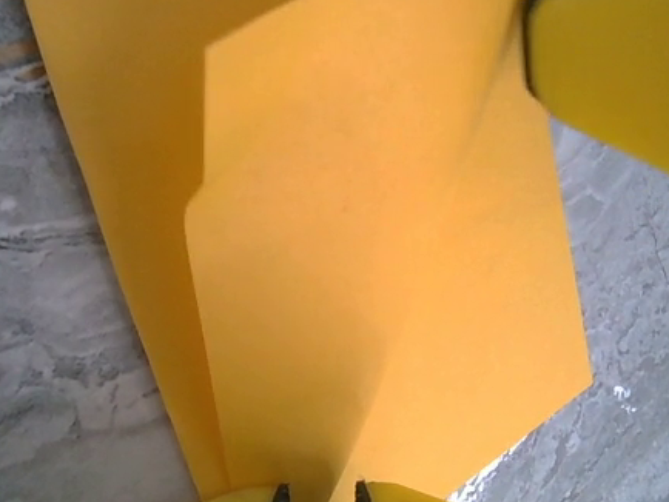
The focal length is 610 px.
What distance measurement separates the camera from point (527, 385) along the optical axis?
126 millimetres

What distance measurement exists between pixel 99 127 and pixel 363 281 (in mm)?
46

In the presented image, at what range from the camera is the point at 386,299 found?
0.335 ft

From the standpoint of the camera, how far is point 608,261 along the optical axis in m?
0.144

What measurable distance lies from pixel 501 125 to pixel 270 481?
0.254 ft

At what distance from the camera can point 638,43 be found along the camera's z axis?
6.8 cm

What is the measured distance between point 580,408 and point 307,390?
7.8 centimetres

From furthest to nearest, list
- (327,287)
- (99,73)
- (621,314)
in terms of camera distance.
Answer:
1. (621,314)
2. (327,287)
3. (99,73)

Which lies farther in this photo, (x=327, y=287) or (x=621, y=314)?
(x=621, y=314)

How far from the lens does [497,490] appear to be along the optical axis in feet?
0.402

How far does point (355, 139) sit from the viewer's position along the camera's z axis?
0.094m

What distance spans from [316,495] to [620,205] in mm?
101

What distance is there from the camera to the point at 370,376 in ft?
0.329

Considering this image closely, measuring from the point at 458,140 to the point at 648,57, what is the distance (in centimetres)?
4.3

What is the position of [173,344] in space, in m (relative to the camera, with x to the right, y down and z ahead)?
(-0.022, 0.013, 0.080)

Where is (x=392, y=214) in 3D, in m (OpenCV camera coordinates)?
(0.010, -0.006, 0.102)

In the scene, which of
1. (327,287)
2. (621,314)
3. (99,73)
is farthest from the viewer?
(621,314)

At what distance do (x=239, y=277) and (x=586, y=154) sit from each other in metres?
0.091

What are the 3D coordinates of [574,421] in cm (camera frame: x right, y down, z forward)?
(5.5, 3.9, 13.8)

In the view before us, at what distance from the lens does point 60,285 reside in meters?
0.074

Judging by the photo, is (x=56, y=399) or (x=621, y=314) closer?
(x=56, y=399)

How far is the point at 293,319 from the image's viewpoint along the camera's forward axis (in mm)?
91

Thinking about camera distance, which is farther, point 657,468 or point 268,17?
point 657,468
